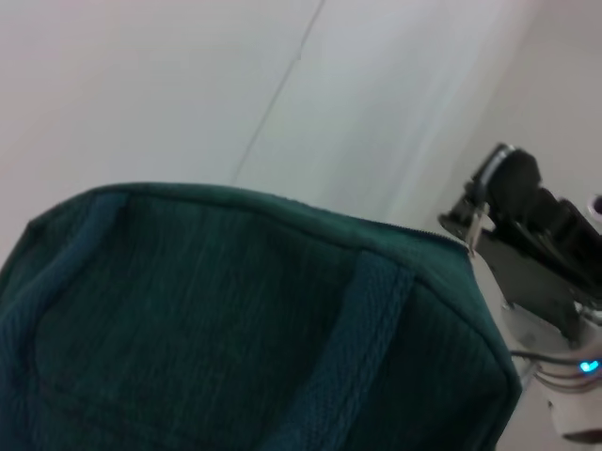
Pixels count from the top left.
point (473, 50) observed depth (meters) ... 1.279
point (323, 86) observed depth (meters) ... 0.788
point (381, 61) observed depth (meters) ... 0.908
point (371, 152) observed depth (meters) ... 1.059
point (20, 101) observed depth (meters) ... 0.419
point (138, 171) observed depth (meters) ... 0.558
